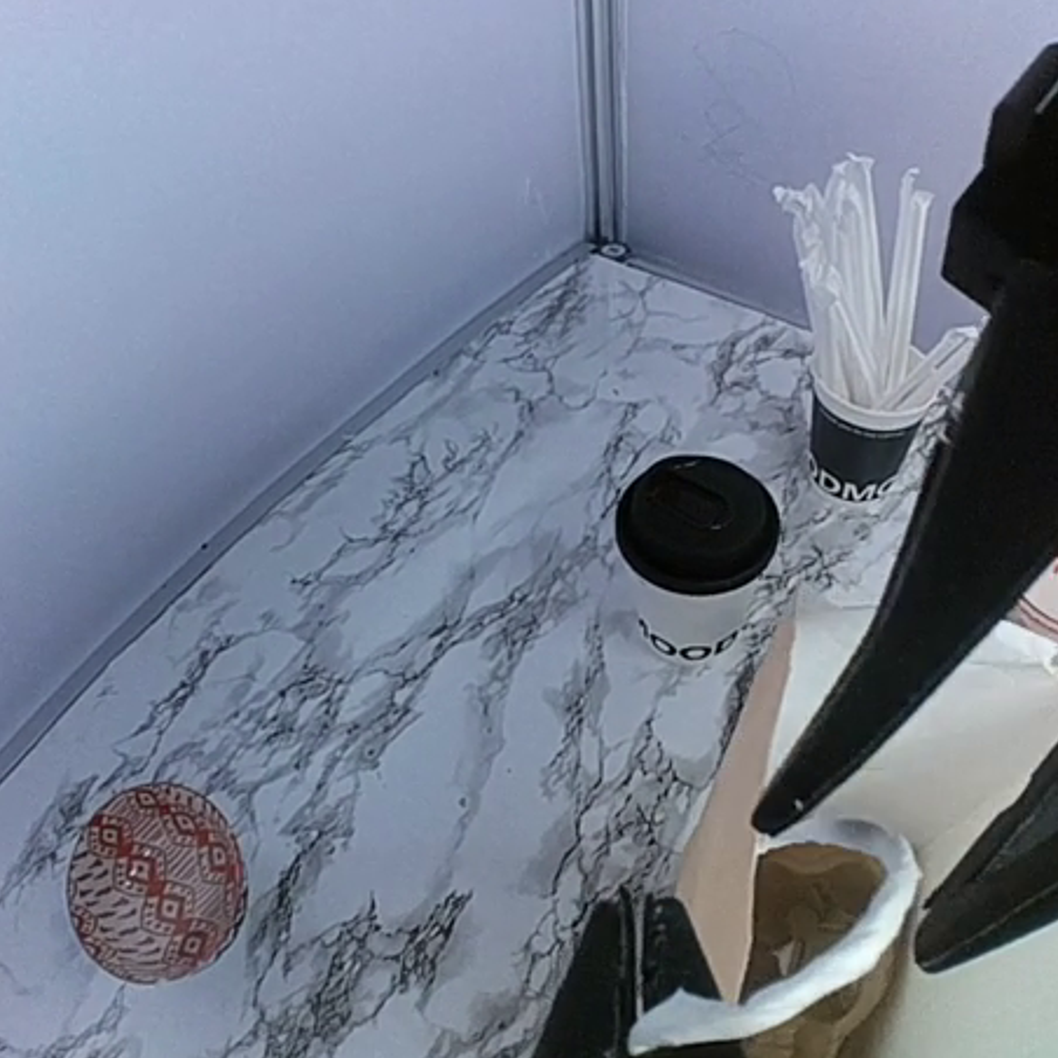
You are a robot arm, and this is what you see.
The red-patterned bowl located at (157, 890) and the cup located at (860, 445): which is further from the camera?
cup
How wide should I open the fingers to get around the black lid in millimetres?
85
